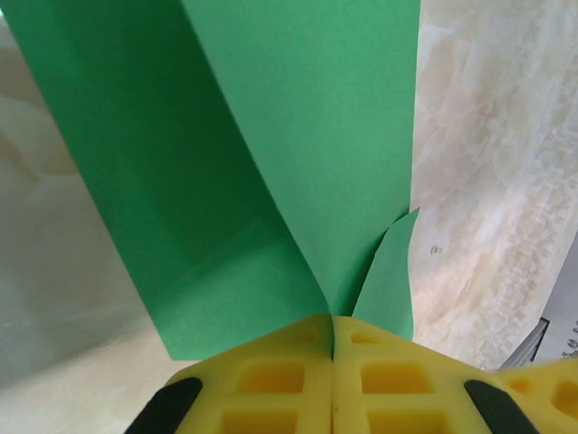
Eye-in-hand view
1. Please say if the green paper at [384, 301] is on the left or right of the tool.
Right.
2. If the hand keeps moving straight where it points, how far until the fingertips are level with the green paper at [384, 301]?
6.4 centimeters.
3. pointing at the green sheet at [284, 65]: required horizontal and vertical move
Left by 1.1 centimeters and up by 5.5 centimeters.
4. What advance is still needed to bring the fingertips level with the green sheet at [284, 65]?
2.6 centimeters.
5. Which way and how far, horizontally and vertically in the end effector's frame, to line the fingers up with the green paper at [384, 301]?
Right by 2.1 centimeters and down by 4.7 centimeters.
